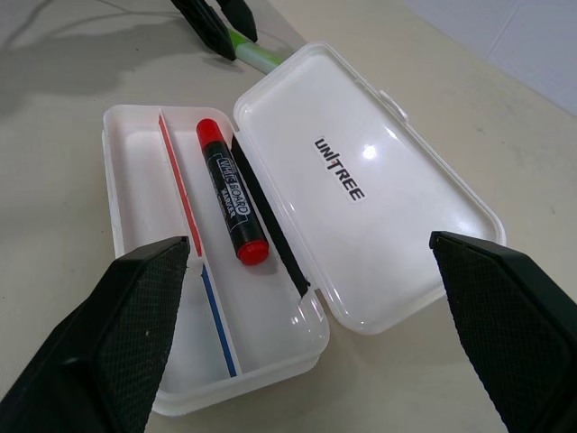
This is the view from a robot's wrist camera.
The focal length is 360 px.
Let's figure out how wide the red cap at (253, 253) is. -> Approximately 17 mm
Roughly how far is the red cap at (253, 253) from the lid at (357, 189) in the actual scene? -> Approximately 65 mm
How far is the lid at (357, 189) from where the picture was taken? -> Approximately 190 mm
Give me the depth of the red cap at (253, 253). -> Approximately 194 mm
